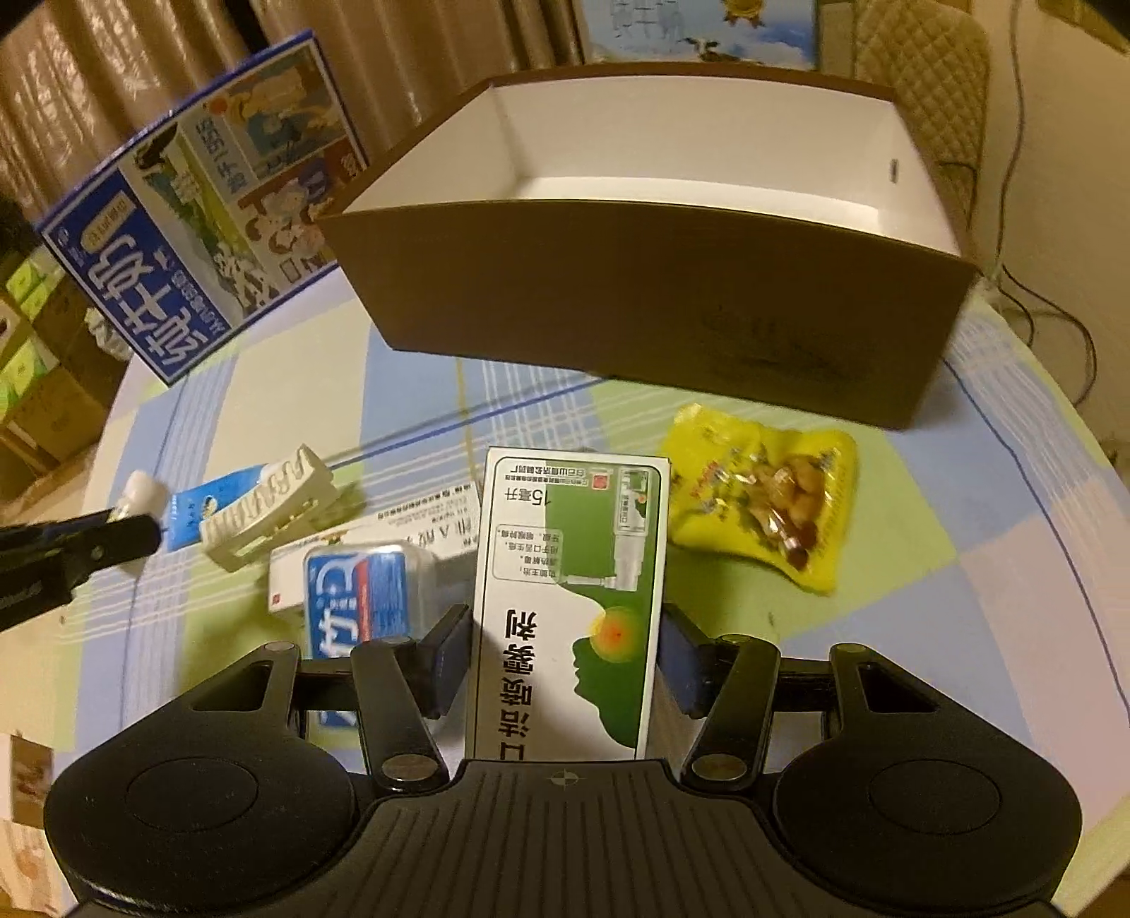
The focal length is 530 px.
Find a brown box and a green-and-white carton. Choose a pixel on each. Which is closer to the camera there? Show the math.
Brown box: pixel (743, 231), depth ~ 18.8 cm
Green-and-white carton: pixel (571, 527), depth ~ 13.7 cm
Comparison: 13.7 < 18.8
Closer: green-and-white carton
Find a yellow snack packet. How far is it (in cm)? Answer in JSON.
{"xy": [759, 492], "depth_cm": 23.3}
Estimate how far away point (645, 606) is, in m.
0.132
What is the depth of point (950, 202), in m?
0.178
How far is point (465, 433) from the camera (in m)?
0.310
